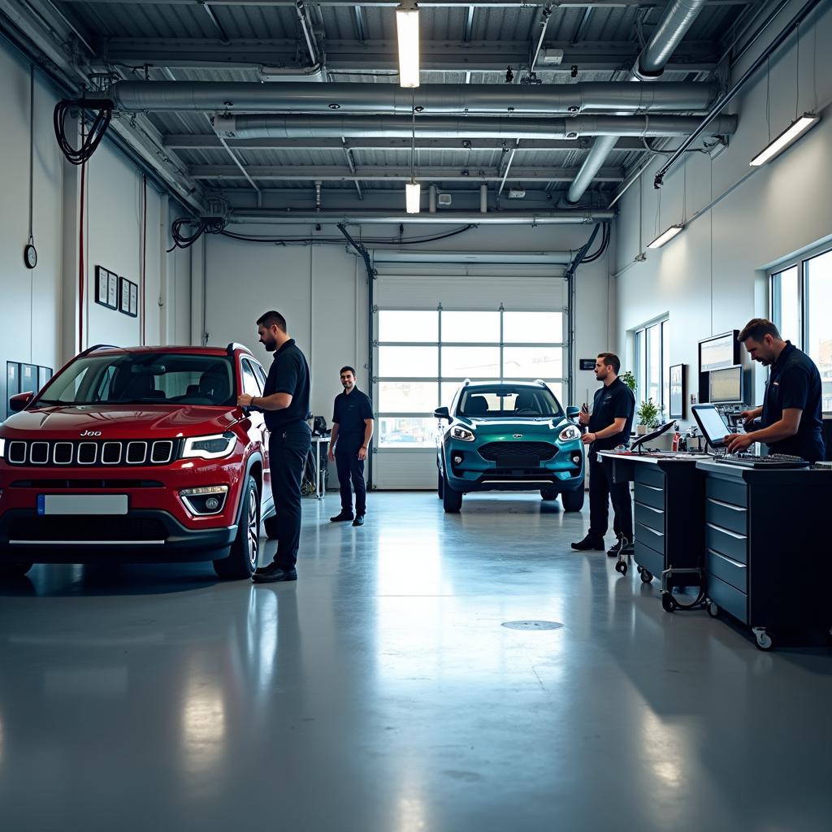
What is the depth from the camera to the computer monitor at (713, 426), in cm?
520.9
